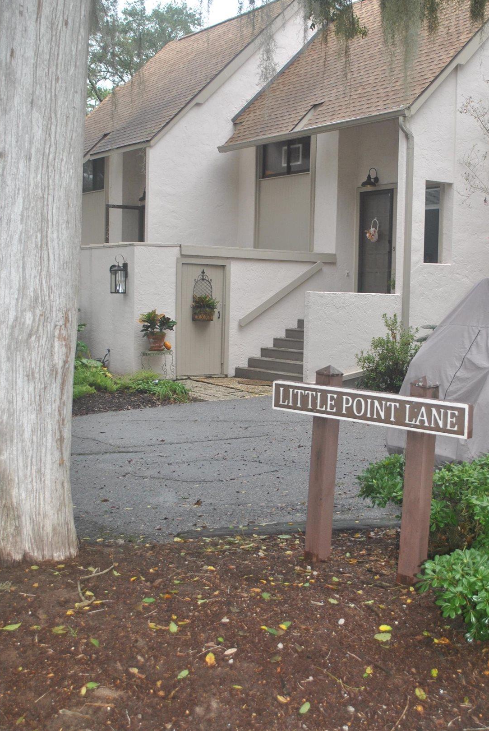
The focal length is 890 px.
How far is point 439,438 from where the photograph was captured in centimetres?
656

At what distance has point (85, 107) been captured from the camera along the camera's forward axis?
14.1 feet

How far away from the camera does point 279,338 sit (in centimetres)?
1645

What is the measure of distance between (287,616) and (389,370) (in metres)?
9.86

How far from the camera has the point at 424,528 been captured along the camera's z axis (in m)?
4.21

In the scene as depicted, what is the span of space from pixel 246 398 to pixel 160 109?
8553 mm

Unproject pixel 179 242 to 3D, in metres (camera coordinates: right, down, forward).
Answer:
(-1.38, -2.60, 18.78)

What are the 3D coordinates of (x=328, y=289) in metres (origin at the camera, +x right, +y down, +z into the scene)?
(1.62, -1.46, 17.00)

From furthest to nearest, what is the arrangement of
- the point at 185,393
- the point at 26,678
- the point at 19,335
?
1. the point at 185,393
2. the point at 19,335
3. the point at 26,678

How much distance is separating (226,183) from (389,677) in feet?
54.3

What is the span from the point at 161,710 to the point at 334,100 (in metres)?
14.6

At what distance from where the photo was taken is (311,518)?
4677 millimetres

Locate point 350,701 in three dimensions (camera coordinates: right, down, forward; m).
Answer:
(0.41, 1.29, 3.40)

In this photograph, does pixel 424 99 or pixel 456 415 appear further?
pixel 424 99

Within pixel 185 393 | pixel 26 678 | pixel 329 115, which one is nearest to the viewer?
pixel 26 678

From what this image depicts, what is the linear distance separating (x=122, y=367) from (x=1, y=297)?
11.4 metres

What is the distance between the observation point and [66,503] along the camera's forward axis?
14.5 feet

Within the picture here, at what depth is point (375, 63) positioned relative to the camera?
1661 centimetres

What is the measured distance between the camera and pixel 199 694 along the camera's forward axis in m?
3.35

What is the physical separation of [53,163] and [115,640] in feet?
7.25

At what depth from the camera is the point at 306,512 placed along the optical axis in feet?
21.0

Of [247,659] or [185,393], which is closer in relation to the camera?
[247,659]

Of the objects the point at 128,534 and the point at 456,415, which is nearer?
the point at 456,415
